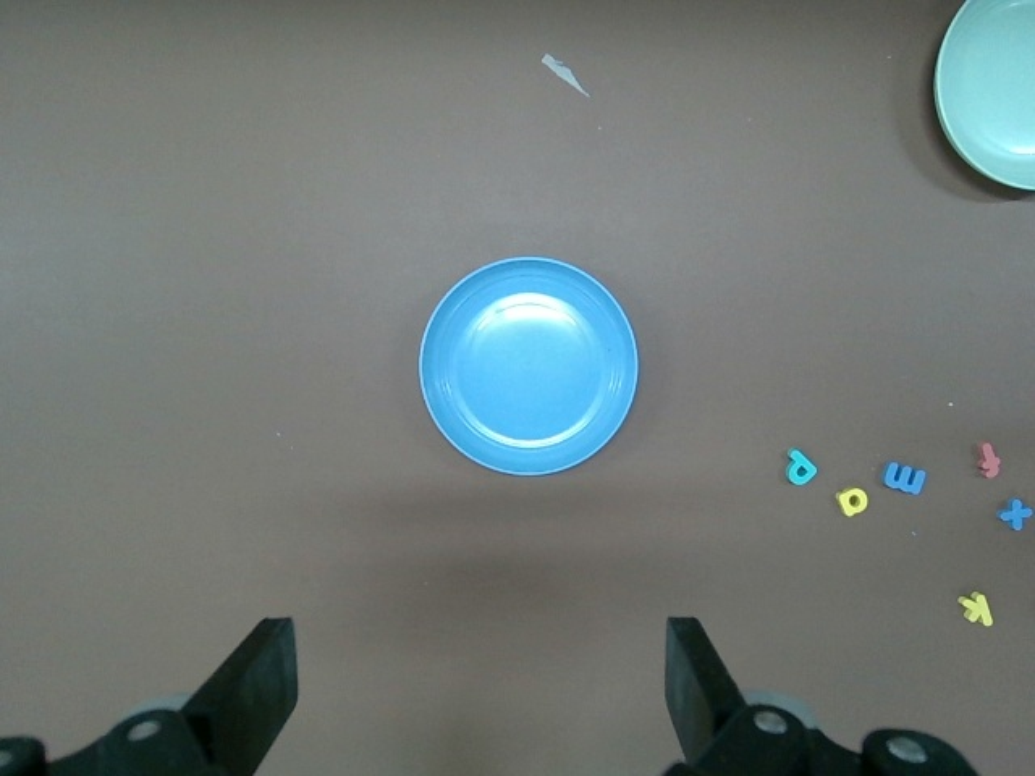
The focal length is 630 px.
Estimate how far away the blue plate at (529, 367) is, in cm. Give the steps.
Actual size ≈ 19.6 cm
Edge pixels: (480, 269), (577, 463)
Size in the image = √((577 − 480)² + (463 − 269)²) = 217 px
Distance = focal length × actual size ÷ size in the image = 630 × 19.6 ÷ 217 = 56.9 cm
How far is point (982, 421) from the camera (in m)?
0.588
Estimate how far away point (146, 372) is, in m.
0.596
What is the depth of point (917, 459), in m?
0.592
